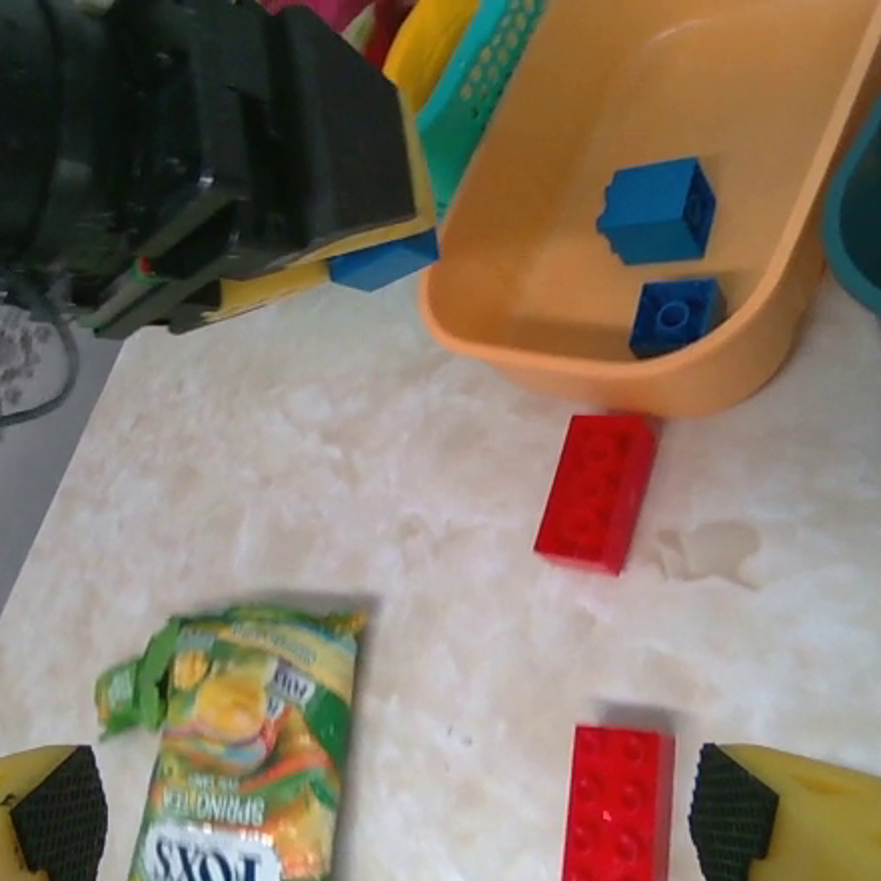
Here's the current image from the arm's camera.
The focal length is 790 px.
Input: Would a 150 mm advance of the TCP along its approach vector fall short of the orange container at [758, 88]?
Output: yes
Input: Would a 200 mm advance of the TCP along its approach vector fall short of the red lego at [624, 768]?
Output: no
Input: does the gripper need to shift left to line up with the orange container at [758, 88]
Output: no
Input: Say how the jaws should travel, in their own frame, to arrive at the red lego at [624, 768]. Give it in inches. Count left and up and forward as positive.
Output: (-3.2, -5.4, 5.4)
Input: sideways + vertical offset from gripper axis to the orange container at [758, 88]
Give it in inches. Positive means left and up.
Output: (-6.8, 3.2)
